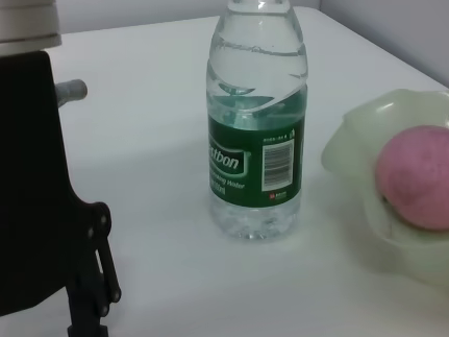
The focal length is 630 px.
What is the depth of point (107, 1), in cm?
76.1
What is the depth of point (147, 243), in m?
0.396
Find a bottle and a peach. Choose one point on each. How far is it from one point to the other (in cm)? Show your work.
Bottle: pixel (256, 150), depth ≈ 36.1 cm
Peach: pixel (430, 174), depth ≈ 37.8 cm
Gap across the image ≈ 10.5 cm
Depth gap = 37.8 - 36.1 = 1.7 cm
Distance = √(gap across the image² + depth gap²) = √(10.5² + 1.7²) = 10.6 cm
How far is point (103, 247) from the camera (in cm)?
28.7
